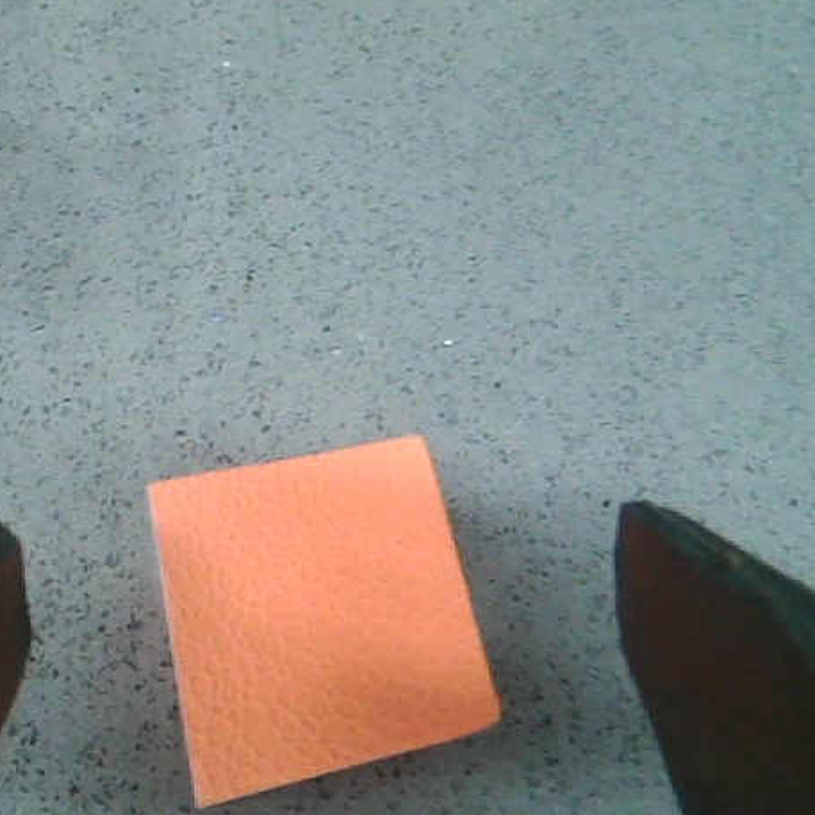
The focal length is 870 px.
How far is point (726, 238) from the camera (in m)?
0.306
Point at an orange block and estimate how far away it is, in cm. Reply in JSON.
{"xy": [329, 653], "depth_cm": 16.2}
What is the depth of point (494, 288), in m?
0.283
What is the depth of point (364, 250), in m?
0.284
